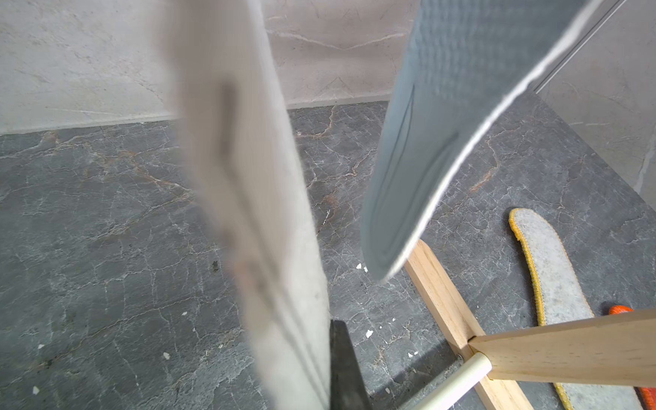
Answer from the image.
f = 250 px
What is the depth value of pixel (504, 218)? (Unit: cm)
30.0 centimetres
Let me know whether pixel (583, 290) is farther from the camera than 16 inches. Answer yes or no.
No
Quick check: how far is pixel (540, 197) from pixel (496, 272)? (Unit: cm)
14.9 centimetres
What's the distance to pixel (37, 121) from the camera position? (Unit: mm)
247 millimetres
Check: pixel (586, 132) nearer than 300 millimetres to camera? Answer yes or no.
No
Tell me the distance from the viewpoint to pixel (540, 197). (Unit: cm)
33.1 centimetres
